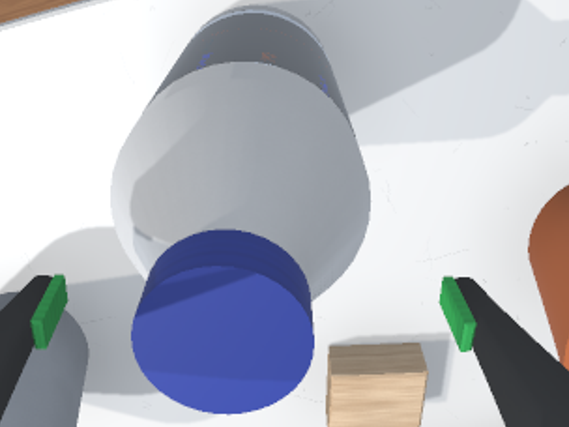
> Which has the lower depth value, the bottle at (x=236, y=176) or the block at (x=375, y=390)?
the bottle
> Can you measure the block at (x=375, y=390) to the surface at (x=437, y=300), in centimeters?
Roughly 5.1 centimeters in a straight line.
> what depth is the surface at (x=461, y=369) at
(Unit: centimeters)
Its depth is about 34.1 centimeters.
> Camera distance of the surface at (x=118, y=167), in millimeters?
I'd estimate 155 millimeters.
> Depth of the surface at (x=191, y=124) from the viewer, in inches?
I'd say 5.6 inches.
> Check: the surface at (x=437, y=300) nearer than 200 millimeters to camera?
no
